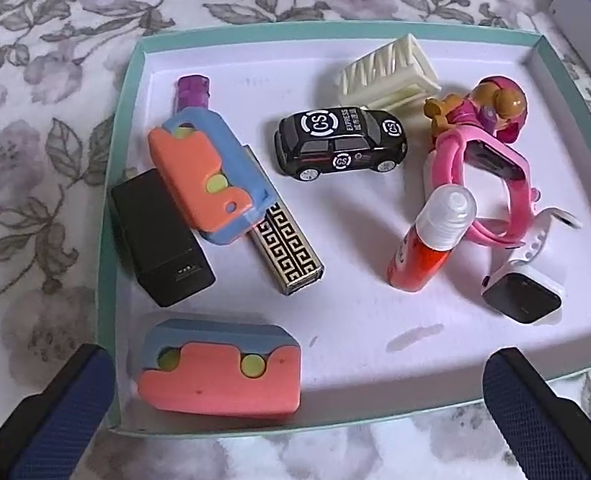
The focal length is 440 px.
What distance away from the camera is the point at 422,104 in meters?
0.237

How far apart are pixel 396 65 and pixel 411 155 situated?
0.186 ft

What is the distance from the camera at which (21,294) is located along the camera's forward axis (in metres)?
0.210

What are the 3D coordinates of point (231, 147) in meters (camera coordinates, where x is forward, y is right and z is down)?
(0.205, -0.030, -0.044)

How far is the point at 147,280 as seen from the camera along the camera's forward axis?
0.181 metres

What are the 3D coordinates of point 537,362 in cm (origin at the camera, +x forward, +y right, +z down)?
(20.0, 12.5, 6.5)

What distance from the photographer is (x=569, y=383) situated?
19.6 centimetres

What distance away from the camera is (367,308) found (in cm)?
21.2

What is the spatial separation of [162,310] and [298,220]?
8.3cm

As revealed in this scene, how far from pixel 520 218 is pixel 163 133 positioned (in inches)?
7.29

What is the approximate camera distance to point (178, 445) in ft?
0.600

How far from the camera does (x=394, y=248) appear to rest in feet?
0.737

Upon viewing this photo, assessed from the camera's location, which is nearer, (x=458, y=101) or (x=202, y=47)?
(x=458, y=101)

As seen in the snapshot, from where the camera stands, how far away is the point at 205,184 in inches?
7.78

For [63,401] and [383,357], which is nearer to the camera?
[63,401]

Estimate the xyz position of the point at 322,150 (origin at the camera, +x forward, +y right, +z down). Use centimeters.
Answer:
(22.3, 1.4, -4.5)

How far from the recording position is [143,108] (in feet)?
0.838

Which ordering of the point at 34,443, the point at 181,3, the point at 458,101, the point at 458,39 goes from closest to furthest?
the point at 34,443
the point at 458,101
the point at 458,39
the point at 181,3

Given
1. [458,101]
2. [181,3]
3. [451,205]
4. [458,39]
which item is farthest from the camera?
[181,3]

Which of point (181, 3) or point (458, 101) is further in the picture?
point (181, 3)

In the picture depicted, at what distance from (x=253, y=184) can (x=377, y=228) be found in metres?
0.072

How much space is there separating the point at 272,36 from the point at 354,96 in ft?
0.256

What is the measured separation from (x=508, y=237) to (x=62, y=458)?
0.666ft
